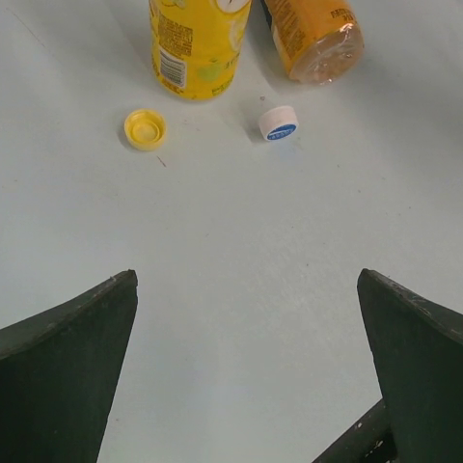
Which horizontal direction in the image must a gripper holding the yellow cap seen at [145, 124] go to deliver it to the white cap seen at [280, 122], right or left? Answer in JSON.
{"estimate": "right"}
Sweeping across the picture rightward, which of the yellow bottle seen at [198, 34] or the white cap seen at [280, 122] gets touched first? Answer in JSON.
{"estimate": "the yellow bottle"}
